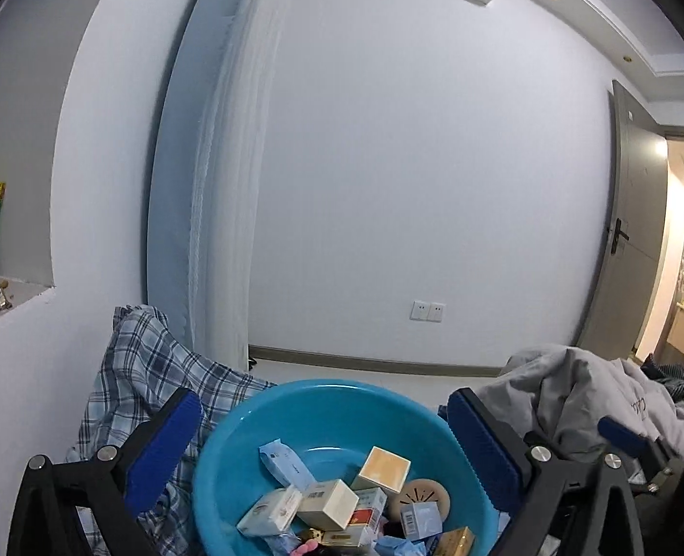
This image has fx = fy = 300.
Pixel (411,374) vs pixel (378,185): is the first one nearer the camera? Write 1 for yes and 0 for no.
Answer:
0
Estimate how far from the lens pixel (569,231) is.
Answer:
Roughly 128 cm.
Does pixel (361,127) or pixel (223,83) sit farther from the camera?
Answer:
Pixel (361,127).
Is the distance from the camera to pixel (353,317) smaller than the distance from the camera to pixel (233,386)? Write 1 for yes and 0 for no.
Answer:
0
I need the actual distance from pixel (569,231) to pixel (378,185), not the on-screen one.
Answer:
Roughly 111 cm.
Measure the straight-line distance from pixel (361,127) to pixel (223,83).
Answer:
Roughly 70 cm.
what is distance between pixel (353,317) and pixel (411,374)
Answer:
Roughly 46 cm.
